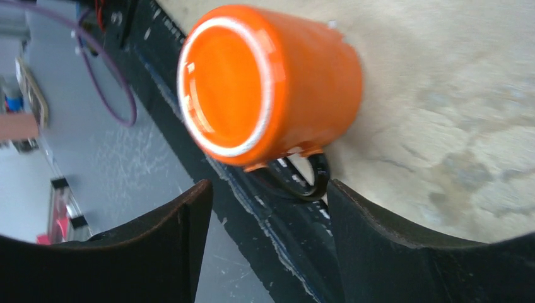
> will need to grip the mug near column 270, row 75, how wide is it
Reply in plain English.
Close to 11.1 cm.
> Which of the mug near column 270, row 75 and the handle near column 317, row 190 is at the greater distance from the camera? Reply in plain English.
I'd go with the handle.
